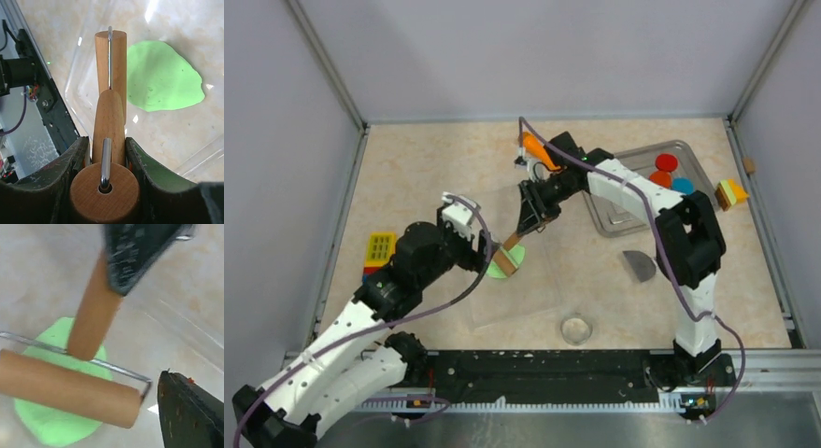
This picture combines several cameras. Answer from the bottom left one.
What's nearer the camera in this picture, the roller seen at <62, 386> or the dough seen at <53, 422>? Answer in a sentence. Of the roller seen at <62, 386> and the dough seen at <53, 422>, the camera is closer to the roller.
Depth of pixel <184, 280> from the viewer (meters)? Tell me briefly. In camera coordinates, pixel <184, 280> has a depth of 0.382 m.
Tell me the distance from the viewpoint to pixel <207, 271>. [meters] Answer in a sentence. From the viewpoint of this photo, pixel <207, 271> is 0.388 m away.
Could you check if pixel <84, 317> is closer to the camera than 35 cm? yep
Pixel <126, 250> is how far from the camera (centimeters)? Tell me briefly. In camera coordinates, pixel <126, 250> has a depth of 20.8 cm.
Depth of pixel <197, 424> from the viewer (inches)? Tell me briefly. The camera sees pixel <197, 424> at a depth of 4.2 in.
